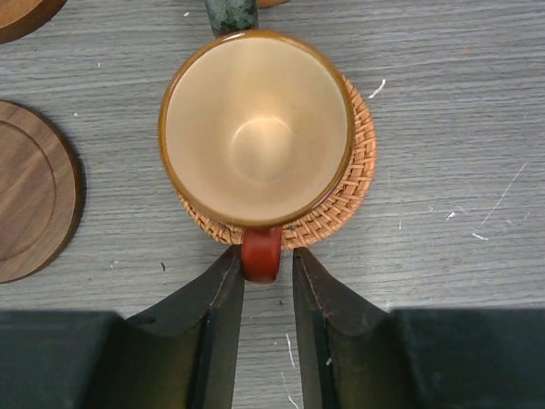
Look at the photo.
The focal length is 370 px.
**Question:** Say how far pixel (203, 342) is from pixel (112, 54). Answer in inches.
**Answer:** 6.5

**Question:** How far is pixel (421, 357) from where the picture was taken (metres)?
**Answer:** 0.032

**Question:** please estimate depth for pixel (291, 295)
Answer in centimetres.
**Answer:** 18.0

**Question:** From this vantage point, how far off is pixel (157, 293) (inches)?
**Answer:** 7.1

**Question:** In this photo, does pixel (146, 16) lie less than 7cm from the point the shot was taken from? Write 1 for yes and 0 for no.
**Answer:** 0

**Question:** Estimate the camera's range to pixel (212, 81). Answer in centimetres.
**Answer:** 11.8

